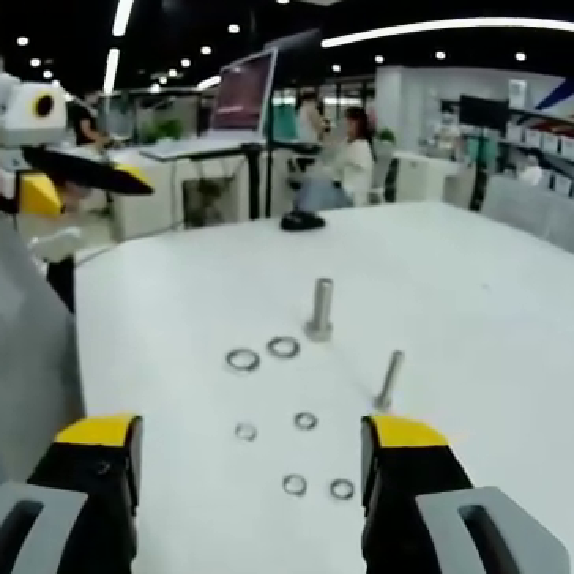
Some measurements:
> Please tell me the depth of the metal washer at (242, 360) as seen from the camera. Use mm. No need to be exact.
327
